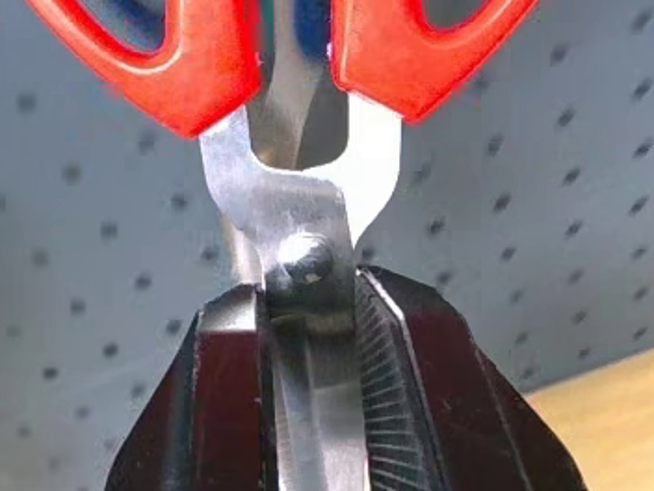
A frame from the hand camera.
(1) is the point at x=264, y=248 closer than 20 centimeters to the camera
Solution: Yes.
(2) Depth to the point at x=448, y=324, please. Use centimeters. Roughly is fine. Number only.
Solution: 8
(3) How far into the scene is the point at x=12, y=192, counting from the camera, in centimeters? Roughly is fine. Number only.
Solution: 22
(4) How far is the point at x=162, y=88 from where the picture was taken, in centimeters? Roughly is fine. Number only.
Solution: 8
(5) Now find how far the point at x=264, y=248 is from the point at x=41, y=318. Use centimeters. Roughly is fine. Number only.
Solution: 19
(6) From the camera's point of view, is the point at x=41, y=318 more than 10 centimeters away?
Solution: Yes.
